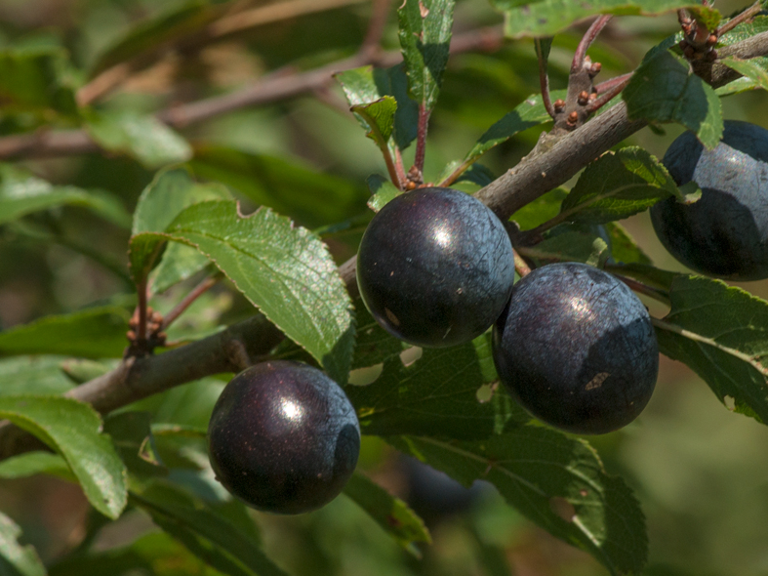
the background leaf at (66,440) distance to camera (cm): 12.1
3D dist the green leaf at (549,487) to the background leaf at (66,440) (cm): 4.2
pixel (608,4) / the dark blue plum fruit at (739,205) distance (cm): 2.5
lens-to-dark blue plum fruit at (739,205) distance (cm): 11.1
range to the green leaf at (549,487) (cm): 12.6
pixel (608,4) depth (from camera) (cm): 9.3
range to pixel (766,211) (cm): 11.1
